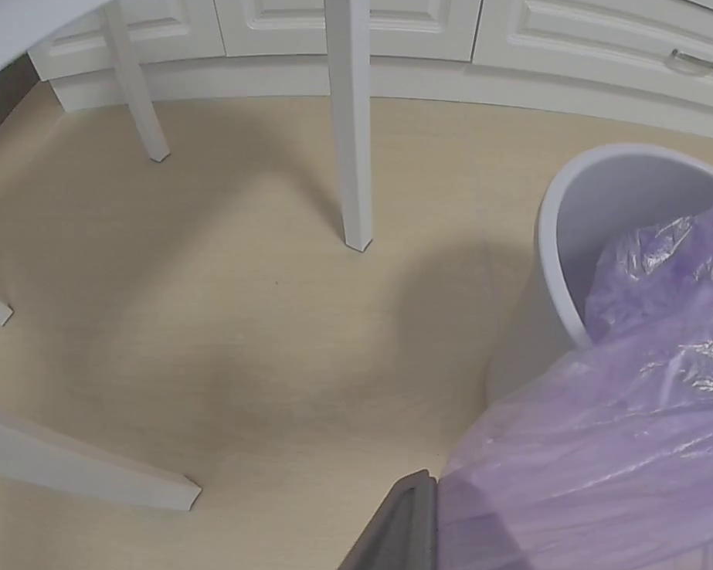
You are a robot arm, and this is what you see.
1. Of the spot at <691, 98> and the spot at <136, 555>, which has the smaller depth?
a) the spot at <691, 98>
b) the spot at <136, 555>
b) the spot at <136, 555>
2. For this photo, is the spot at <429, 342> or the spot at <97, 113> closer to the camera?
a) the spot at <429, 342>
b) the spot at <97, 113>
a) the spot at <429, 342>
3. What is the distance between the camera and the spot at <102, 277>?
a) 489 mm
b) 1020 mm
a) 489 mm
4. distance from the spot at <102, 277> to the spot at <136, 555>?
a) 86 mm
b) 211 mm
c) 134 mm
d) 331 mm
d) 331 mm
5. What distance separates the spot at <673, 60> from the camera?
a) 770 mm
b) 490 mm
b) 490 mm
